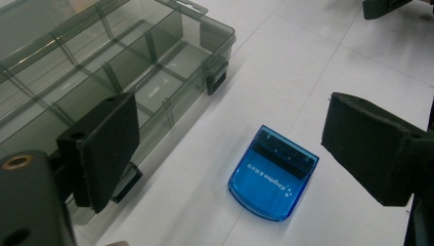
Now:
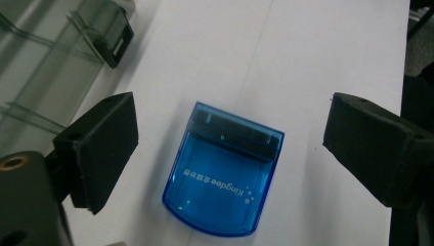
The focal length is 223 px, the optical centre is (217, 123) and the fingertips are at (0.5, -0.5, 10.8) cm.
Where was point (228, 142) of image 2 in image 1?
[279, 154]
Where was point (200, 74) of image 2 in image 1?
[264, 111]
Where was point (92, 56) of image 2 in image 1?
[201, 86]
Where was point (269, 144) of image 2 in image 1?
[307, 162]
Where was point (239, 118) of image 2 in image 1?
[288, 141]
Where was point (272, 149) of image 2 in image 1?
[309, 165]
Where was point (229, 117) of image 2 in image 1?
[282, 139]
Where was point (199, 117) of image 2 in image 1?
[262, 134]
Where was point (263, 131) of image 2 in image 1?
[304, 153]
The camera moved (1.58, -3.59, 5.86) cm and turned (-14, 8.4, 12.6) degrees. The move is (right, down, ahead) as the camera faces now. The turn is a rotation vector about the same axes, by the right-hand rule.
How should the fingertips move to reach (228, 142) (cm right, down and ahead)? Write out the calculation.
Same point in image 1: (279, 154)
Lens distortion: small
Without the rotation = (279, 154) rotated by (14, -8.4, -12.6) degrees = (244, 89)
Parallax in y = 89 - 142 = -53 px
Pixels from centre = 89 - 123 = -34 px
Depth = (focal length * move down - pixels from centre * move ahead) / parallax = (223 * (-3.59) - (-34) * 5.86) / (-53) = (-800.57 - (-199.24)) / (-53) = -601.33 / (-53) = 11.3 cm
Right of the camera = (x - centre x) * depth / focal length = (228 - 217) * 11.3 / 223 = 0.6 cm
Down from the camera = (y - centre y) * depth / focal length = (142 - 123) * 11.3 / 223 = 1.0 cm
Offset = (right, down, depth) - fingertips = (0.6, 1.0, 11.3) - (0.5, -0.5, 10.8) = (0.1, 1.5, 0.5) cm
Between the fingers? maybe
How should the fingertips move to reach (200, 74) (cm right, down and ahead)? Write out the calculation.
Same point in image 1: (264, 111)
Lens distortion: small
Without the rotation = (264, 111) rotated by (14, -8.4, -12.6) degrees = (222, 49)
Parallax in y = 49 - 74 = -25 px
Pixels from centre = 49 - 123 = -74 px
Depth = (focal length * move down - pixels from centre * move ahead) / parallax = (223 * (-3.59) - (-74) * 5.86) / (-25) = (-800.57 - (-433.64)) / (-25) = -366.93 / (-25) = 14.7 cm
Right of the camera = (x - centre x) * depth / focal length = (200 - 217) * 14.7 / 223 = -1.1 cm
Down from the camera = (y - centre y) * depth / focal length = (74 - 123) * 14.7 / 223 = -3.2 cm
Offset = (right, down, depth) - fingertips = (-1.1, -3.2, 14.7) - (0.5, -0.5, 10.8) = (-1.6, -2.7, 3.9) cm
Between the fingers? no
